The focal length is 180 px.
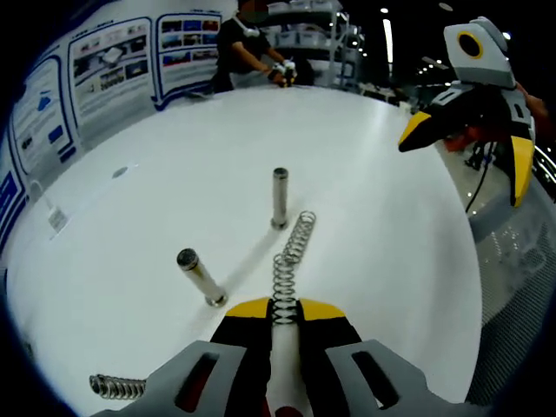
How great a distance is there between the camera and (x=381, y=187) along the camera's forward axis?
224 millimetres

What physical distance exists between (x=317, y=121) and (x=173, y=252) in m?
0.439

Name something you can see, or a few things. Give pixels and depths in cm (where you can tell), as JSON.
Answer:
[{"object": "spring", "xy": [282, 281], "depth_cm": 13.2}, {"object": "person", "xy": [253, 44]}, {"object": "pin", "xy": [278, 198], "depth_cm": 14.6}]

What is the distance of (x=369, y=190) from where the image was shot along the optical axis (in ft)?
0.711

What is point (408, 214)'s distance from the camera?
0.613 ft

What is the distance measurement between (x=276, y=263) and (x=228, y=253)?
0.041 meters

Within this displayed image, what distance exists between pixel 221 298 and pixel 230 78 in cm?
136.7

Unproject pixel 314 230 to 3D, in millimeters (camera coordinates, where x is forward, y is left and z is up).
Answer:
(168, -31, -16)

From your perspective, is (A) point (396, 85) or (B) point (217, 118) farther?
(A) point (396, 85)

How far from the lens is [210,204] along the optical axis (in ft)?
0.629

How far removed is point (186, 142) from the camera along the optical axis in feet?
1.080

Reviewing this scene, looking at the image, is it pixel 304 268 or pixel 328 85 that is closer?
pixel 304 268

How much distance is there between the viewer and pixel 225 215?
7.06 inches

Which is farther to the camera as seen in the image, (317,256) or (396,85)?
(396,85)

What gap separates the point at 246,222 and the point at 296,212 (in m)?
0.051

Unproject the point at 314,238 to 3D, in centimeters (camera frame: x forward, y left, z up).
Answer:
(16.2, -3.0, -2.3)

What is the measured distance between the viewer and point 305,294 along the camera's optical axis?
0.124 metres

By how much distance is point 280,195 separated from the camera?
0.144 metres
